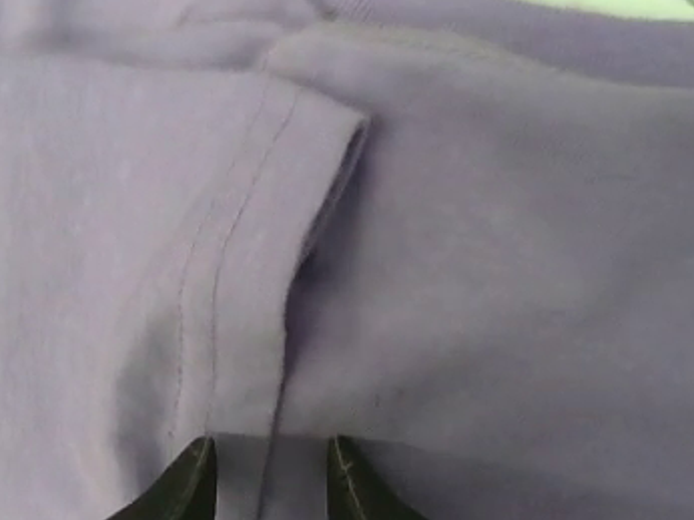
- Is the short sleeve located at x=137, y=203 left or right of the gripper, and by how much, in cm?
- For the short sleeve located at x=137, y=203: 2.9 cm left.
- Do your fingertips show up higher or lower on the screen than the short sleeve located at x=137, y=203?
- The fingertips are lower in the 2D image.
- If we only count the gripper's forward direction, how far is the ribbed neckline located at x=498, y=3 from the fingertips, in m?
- Looks like 0.046 m.
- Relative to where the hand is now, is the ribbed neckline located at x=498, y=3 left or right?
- Right, that's it.
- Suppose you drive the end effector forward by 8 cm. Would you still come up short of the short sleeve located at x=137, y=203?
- no
